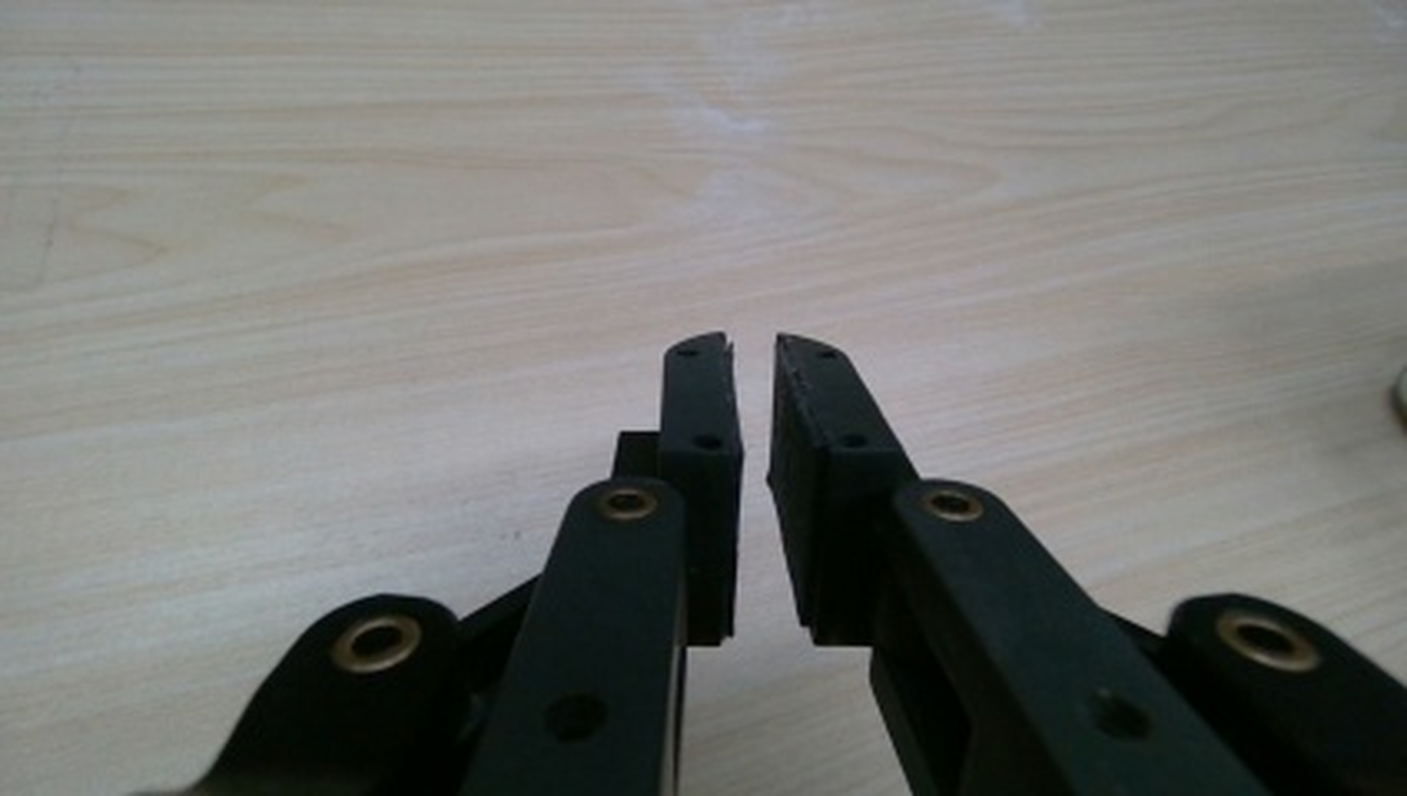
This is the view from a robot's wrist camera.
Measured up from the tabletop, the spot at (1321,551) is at 0.0 in.
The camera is 5.5 in above the tabletop.
